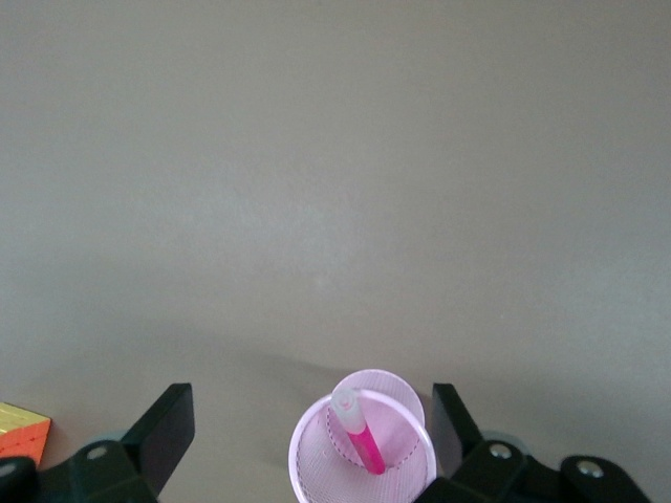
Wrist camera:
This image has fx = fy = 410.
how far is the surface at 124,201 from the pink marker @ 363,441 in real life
319 mm.

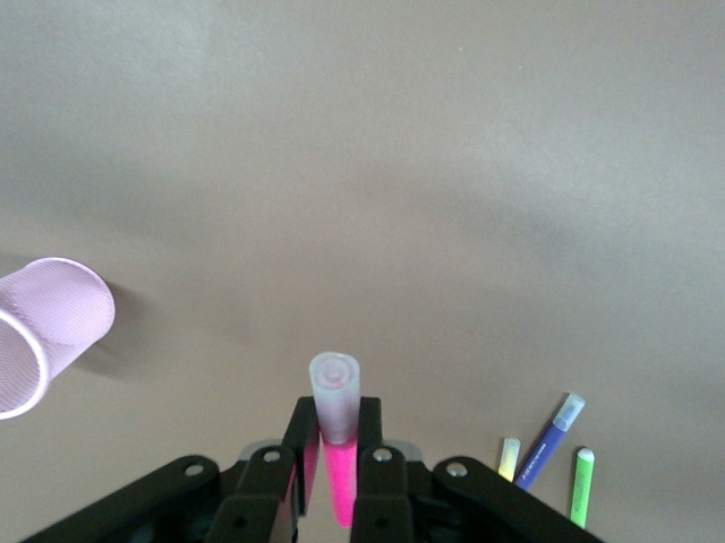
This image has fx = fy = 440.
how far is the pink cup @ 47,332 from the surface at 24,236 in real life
109 mm.

